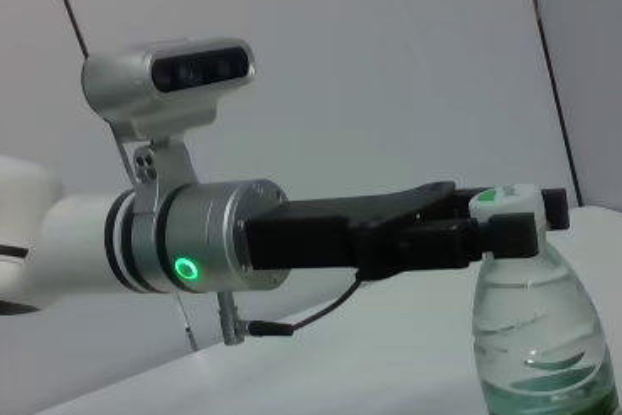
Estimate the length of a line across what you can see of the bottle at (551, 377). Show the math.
Physical size ~ 5.7 cm
Edges: (485, 394), (611, 362)
Size in the image = sqrt((611 - 485)**2 + (394 - 362)**2) = 130 px
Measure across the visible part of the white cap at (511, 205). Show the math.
Physical size ~ 3.1 cm
Edges: (469, 205), (543, 205)
Size in the image = 543 - 469 = 74 px
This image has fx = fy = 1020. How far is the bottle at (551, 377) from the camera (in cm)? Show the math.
Distance from the camera = focal length * physical size / size in the image = 1020 * 5.7 / 130 = 44.7 cm
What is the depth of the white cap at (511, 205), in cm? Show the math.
Distance from the camera = focal length * physical size / size in the image = 1020 * 3.1 / 74 = 42.7 cm
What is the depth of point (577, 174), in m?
1.003
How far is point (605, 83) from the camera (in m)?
0.897
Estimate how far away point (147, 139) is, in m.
0.510
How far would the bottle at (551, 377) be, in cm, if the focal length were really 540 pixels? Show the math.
Distance from the camera = focal length * physical size / size in the image = 540 * 5.7 / 130 = 23.7 cm
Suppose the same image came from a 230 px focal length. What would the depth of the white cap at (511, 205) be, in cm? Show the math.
Distance from the camera = focal length * physical size / size in the image = 230 * 3.1 / 74 = 9.6 cm
